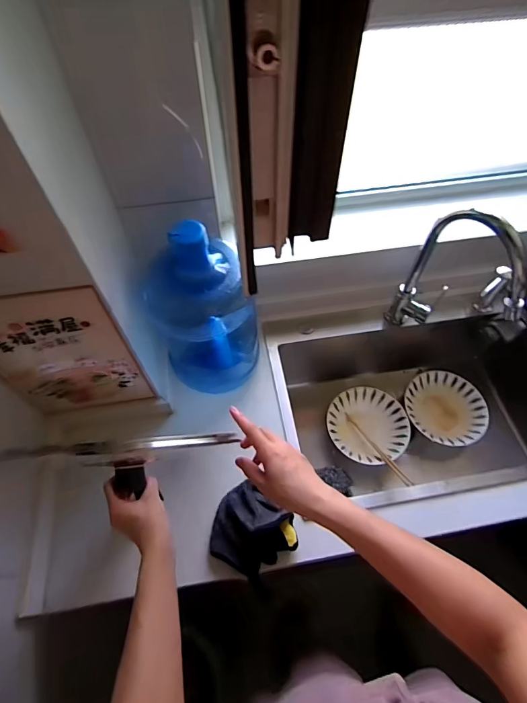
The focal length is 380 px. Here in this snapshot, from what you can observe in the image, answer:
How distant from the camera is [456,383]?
3.226ft

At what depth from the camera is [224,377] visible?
32.31 inches

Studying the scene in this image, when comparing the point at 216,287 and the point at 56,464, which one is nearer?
the point at 216,287

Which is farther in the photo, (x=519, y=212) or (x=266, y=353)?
(x=519, y=212)

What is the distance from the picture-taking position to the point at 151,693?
0.396 m

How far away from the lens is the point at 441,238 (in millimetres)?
691

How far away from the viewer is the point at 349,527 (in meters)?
0.426

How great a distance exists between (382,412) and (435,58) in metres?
1.069

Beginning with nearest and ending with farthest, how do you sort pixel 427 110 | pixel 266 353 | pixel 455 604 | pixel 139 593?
pixel 455 604 < pixel 139 593 < pixel 266 353 < pixel 427 110

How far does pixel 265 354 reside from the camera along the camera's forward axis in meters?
0.866

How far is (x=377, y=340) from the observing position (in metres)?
1.021

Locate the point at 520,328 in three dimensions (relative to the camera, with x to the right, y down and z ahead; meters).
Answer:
(0.608, -0.053, 0.889)

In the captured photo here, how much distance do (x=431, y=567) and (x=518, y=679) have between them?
101 millimetres

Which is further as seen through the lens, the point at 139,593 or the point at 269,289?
the point at 269,289

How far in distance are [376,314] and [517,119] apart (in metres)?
0.687

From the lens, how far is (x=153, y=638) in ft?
1.433

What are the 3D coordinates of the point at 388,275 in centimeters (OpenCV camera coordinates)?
(31.7, -19.1, 95.1)

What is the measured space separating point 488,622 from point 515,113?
126.5 cm

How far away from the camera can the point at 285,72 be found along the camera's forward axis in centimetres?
16.8

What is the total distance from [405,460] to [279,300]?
1.827 feet

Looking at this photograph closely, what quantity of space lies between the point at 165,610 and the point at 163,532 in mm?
93

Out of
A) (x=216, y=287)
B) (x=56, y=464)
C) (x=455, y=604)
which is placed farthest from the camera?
(x=56, y=464)

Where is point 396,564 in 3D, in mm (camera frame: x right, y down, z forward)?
(142, 229, 403)
